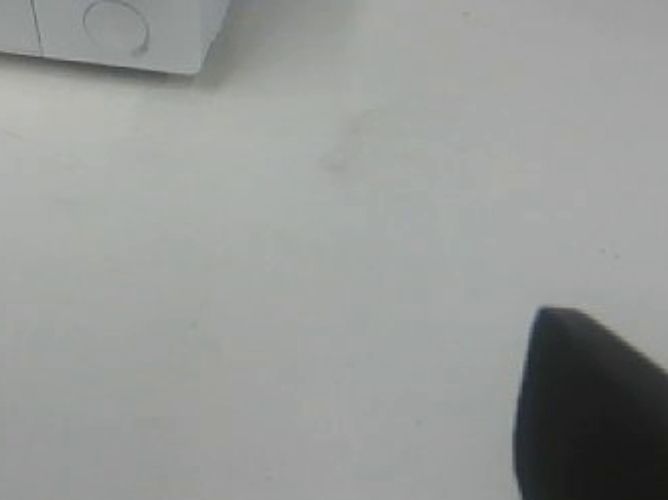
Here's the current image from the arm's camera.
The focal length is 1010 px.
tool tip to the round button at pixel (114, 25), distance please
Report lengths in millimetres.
444
